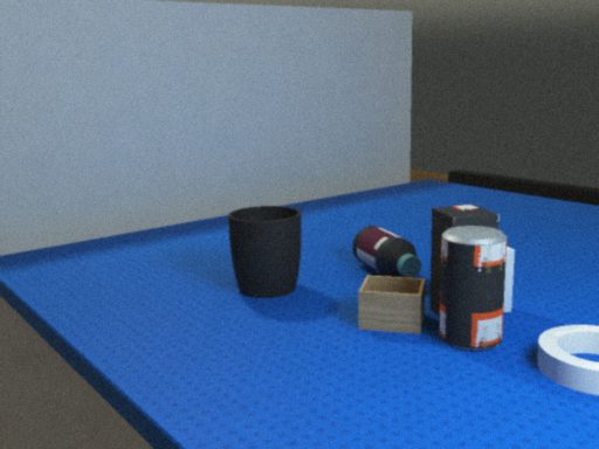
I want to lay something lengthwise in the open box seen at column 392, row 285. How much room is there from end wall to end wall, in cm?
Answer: 6.3
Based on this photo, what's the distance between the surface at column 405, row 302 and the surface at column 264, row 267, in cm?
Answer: 20.1
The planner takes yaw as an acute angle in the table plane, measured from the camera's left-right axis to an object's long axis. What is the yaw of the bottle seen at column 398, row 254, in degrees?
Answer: 70
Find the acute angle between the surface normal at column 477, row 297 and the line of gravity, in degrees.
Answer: 90
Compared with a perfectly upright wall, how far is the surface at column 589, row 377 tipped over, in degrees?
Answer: 0
